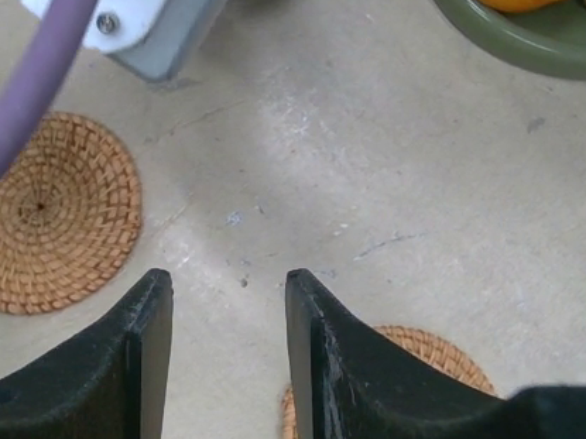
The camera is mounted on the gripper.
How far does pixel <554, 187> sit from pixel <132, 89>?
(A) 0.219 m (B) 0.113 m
(A) 0.219 m

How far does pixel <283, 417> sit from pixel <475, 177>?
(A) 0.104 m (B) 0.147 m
(B) 0.147 m

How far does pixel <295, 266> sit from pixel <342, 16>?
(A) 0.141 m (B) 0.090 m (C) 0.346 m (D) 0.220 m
(A) 0.141 m

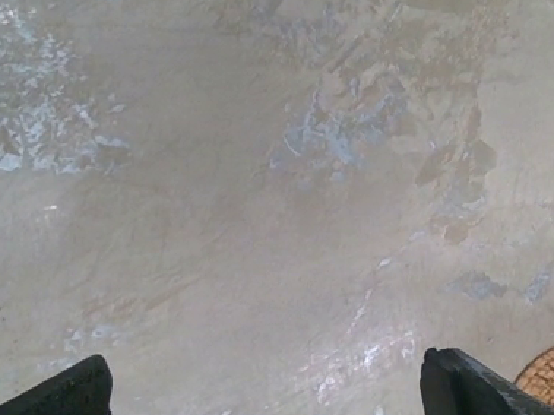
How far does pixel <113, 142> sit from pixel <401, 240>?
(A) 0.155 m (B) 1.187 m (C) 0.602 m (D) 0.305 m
(A) 0.155 m

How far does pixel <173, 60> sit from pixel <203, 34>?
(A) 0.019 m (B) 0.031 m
(A) 0.019 m

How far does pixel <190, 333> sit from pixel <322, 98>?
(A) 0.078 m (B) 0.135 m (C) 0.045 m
(B) 0.135 m

